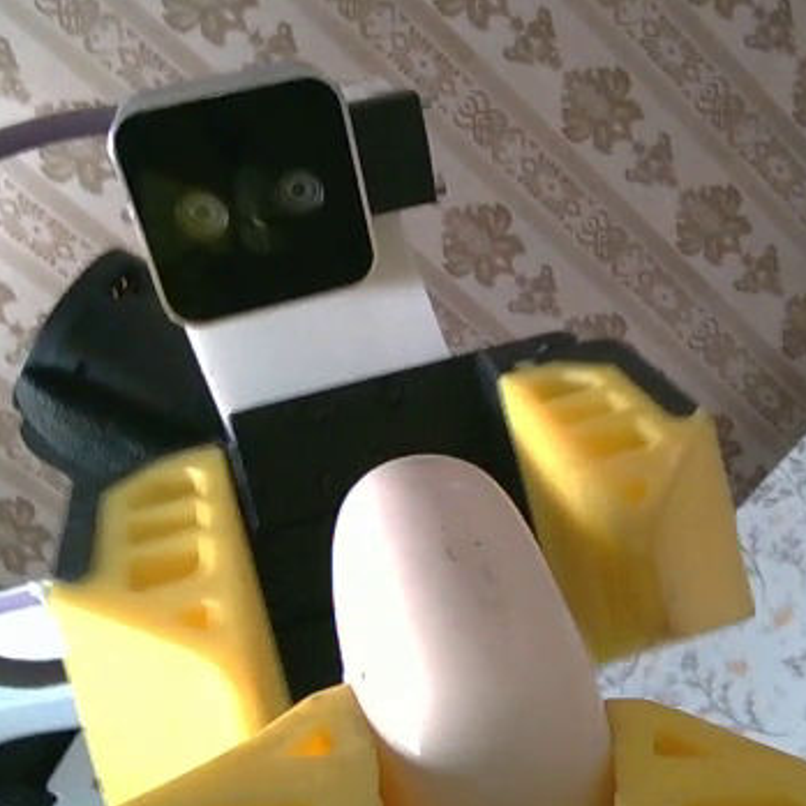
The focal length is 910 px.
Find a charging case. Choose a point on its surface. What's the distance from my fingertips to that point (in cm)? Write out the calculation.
Where the fingertips would meet: pixel (496, 747), depth ≈ 9.3 cm
Charging case: pixel (444, 636), depth ≈ 8.1 cm
Ahead = object depth − fingertip depth = 8.1 − 9.3 = -1.2 cm
Right of the fingertips ≈ -0.5 cm
Down from the fingertips ≈ -1.5 cm
Distance = √(ahead² + right² + down²) = √((-1.2)² + (-0.5)² + (-1.5)²) = 2.0 cm
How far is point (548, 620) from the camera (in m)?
0.08
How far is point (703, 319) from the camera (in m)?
0.77
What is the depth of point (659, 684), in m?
0.67
